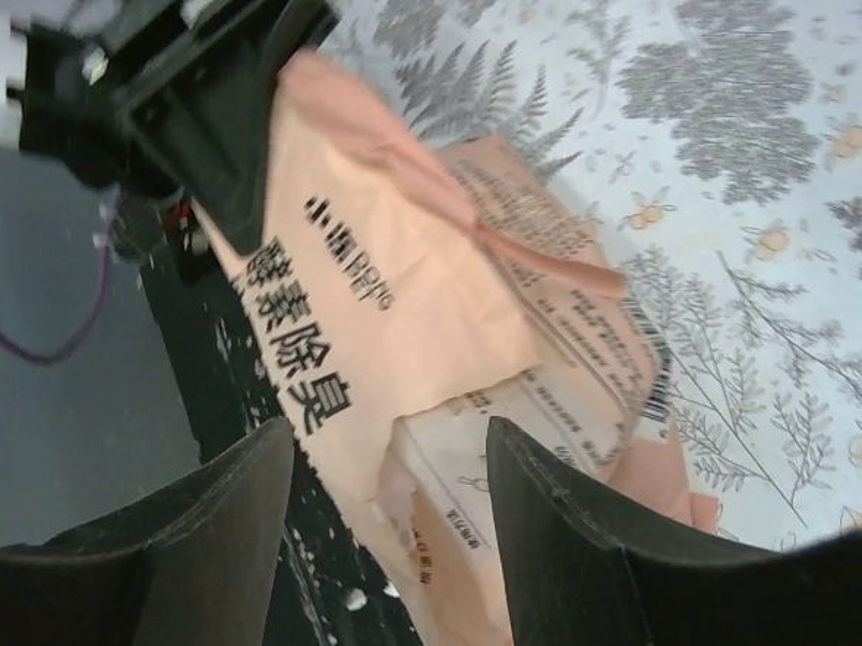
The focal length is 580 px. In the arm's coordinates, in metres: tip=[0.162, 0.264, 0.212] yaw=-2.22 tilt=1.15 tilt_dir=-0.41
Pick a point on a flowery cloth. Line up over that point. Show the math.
Flowery cloth: pixel (694, 125)
Going straight down, the gripper lands at: (556, 461)
Gap right in the image ≈ 0.087 m
Gap up in the image ≈ 0.180 m
Image right, in the arm's axes = (cos(yaw), sin(yaw)) = (cos(-2.22), sin(-2.22)) = (-0.605, -0.797)
Image up, in the arm's axes = (-sin(yaw), cos(yaw)) = (0.797, -0.605)
Move = gap right × image right + gap up × image up = 0.087 × (-0.605, -0.797) + 0.180 × (0.797, -0.605) = (0.091, -0.178) m
Target = tip + move = (0.162, 0.264) + (0.091, -0.178) = (0.253, 0.086) m
Distance to move = √(0.091² + (-0.178)²) = 0.200 m
Lined up before the move (within 0.02 m)? 0.200 ≥ 0.02, so no
